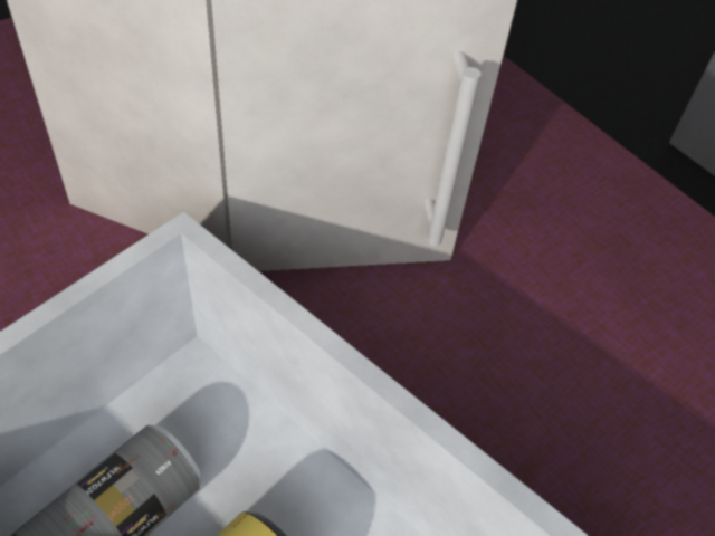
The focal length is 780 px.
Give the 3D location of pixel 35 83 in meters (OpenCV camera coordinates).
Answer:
(-0.235, -0.135, 0.570)

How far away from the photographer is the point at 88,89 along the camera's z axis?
55.1 cm

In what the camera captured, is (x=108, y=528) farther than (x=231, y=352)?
No

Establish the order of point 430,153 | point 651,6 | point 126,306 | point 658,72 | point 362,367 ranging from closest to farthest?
point 362,367 < point 126,306 < point 430,153 < point 658,72 < point 651,6

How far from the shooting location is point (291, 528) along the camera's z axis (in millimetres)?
503

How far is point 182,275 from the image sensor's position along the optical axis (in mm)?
528

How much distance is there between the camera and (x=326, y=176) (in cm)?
56.1

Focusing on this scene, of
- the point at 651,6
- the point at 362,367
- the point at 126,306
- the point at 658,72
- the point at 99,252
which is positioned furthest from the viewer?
the point at 651,6

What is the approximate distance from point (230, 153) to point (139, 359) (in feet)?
0.516

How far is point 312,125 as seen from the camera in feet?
1.712

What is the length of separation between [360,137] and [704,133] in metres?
1.485

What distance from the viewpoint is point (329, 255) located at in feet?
2.067

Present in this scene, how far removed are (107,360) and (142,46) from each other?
206 mm

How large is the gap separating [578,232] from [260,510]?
368 millimetres

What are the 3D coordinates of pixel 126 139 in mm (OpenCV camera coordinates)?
(-170, -95, 574)

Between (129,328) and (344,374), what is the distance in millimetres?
159

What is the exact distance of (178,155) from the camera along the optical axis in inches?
22.21

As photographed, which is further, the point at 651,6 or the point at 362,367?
the point at 651,6

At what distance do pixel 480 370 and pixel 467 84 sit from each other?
0.227 m

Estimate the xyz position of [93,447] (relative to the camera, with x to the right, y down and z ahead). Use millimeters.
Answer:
(-179, 121, 528)

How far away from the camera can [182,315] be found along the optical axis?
558 millimetres

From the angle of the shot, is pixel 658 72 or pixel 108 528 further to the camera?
pixel 658 72

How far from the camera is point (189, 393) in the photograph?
559mm
